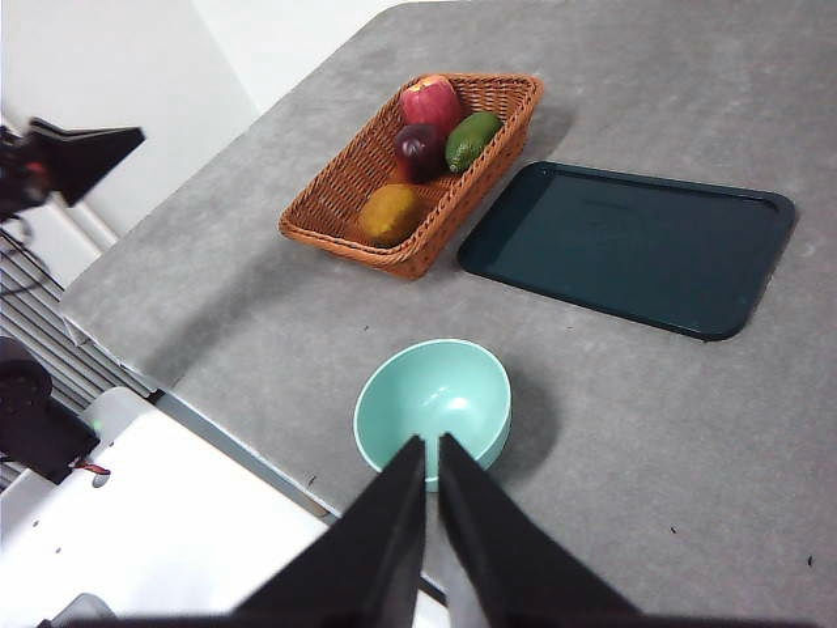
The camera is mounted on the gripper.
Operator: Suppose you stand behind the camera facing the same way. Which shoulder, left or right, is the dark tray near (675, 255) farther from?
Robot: left
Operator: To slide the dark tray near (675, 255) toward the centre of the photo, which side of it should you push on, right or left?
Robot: right
